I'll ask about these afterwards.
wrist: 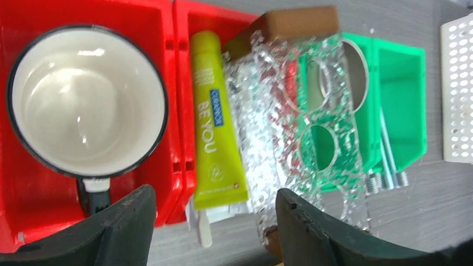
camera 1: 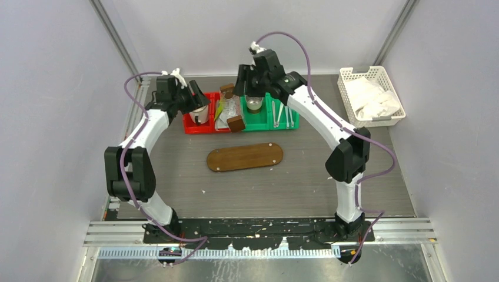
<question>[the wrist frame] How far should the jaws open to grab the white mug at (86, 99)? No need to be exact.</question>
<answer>About 0.09 meters.</answer>
